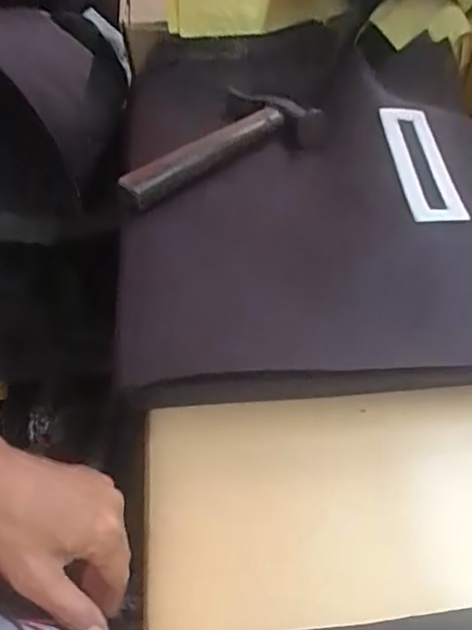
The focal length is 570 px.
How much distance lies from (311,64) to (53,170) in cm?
30.7

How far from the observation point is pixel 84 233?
723 mm

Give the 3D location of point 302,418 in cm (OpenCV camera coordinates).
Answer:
(4.6, 7.3, 38.4)

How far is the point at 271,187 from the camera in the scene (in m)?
0.52

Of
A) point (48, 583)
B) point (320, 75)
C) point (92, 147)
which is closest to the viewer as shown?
point (48, 583)

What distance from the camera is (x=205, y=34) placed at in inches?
26.98

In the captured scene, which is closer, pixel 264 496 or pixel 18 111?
pixel 264 496

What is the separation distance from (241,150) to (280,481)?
33.1 cm

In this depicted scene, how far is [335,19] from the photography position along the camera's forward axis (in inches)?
26.14

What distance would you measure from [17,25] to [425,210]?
19.65 inches

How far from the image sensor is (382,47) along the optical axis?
67.9 cm

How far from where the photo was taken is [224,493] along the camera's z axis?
0.35m

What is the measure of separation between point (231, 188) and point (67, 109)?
244 millimetres

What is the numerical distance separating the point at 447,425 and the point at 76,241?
0.52 m

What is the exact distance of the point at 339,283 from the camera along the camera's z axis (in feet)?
1.64

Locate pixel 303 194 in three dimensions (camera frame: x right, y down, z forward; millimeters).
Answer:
(56, -94, 502)

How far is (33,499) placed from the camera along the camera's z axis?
0.901 ft

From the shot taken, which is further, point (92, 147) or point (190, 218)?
point (92, 147)

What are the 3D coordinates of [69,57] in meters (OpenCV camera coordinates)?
(-0.186, -0.275, 0.711)

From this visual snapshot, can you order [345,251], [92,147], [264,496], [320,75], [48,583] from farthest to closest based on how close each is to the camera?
[92,147]
[320,75]
[345,251]
[264,496]
[48,583]

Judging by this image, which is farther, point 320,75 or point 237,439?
point 320,75

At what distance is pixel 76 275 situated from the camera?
28.95 inches

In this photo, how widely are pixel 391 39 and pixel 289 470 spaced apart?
50.3cm
